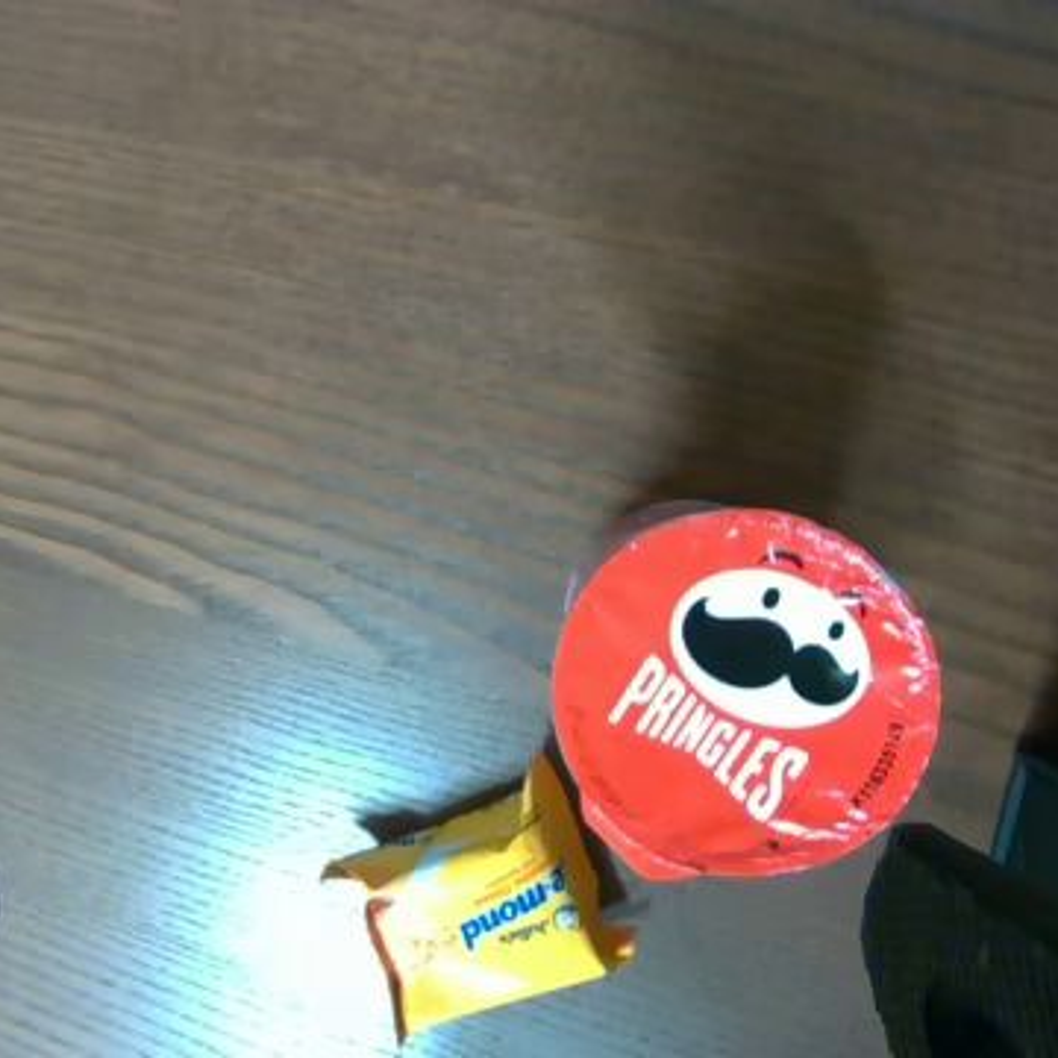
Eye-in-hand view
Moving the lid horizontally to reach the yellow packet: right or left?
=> left
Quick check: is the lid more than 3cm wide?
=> yes
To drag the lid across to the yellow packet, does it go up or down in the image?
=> down
